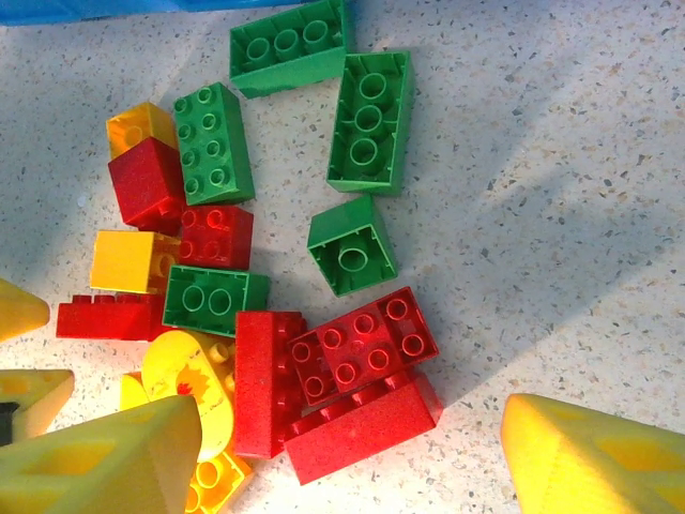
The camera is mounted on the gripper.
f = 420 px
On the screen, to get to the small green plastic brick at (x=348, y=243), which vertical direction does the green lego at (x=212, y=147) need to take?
down
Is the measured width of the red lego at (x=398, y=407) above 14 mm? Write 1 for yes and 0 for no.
1
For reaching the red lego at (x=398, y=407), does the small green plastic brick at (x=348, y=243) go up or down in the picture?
down
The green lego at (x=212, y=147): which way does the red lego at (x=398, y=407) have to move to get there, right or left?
left
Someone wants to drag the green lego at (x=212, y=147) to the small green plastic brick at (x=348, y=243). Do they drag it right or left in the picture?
right
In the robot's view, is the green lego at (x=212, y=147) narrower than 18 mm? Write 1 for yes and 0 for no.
0
